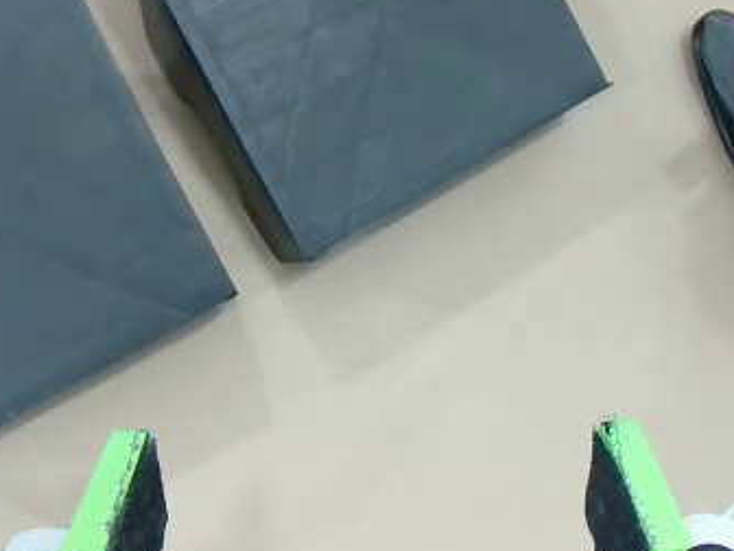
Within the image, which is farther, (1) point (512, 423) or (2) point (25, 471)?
(1) point (512, 423)

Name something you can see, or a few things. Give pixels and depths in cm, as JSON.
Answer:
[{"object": "worktop", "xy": [481, 326], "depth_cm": 47.4}]

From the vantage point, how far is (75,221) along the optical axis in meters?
0.374

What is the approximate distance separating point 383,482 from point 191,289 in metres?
0.161

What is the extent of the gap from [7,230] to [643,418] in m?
0.390

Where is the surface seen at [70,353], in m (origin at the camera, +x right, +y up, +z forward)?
(-0.148, -0.040, 0.376)

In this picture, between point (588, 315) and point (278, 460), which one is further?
point (588, 315)

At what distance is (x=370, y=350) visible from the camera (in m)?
0.463

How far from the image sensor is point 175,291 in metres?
0.390

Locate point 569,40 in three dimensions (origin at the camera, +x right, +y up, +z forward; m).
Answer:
(0.121, 0.138, 0.443)

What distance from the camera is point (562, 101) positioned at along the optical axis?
1.452 feet

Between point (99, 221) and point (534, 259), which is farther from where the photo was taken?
point (534, 259)

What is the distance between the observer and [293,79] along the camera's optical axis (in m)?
0.402

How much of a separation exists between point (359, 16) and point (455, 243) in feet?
0.497

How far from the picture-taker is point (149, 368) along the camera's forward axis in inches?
17.44

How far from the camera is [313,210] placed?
408mm

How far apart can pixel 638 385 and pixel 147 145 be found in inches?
13.01

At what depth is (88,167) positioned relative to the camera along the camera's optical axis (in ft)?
1.229
